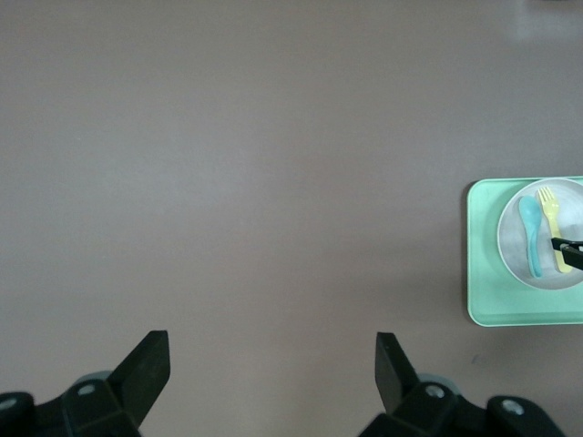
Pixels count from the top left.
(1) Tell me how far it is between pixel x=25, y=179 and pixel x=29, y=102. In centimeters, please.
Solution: 13.8
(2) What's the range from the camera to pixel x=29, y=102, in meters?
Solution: 0.625
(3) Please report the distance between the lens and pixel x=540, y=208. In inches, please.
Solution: 24.4
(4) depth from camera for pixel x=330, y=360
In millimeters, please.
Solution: 644
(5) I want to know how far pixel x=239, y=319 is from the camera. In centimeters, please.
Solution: 64.1
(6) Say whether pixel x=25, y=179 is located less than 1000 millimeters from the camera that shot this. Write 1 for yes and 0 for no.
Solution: 1
